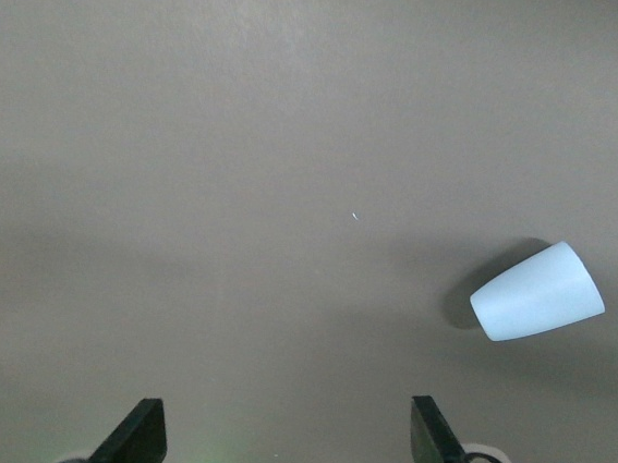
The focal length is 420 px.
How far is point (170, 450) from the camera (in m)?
0.594
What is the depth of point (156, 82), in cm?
43.8
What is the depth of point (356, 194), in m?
0.452
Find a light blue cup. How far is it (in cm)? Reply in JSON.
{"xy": [548, 292], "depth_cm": 39.8}
